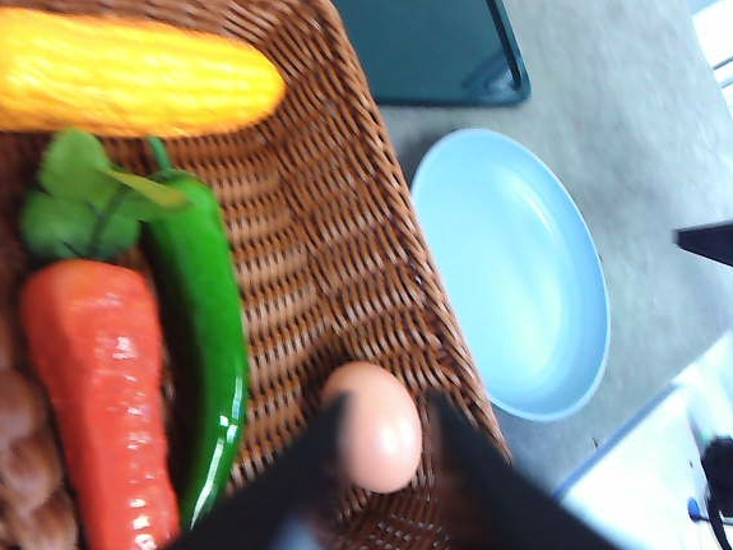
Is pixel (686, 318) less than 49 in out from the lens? yes
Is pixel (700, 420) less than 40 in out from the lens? yes
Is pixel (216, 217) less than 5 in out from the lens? no
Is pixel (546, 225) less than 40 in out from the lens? yes
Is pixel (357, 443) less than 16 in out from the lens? yes
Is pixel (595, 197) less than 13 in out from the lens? no
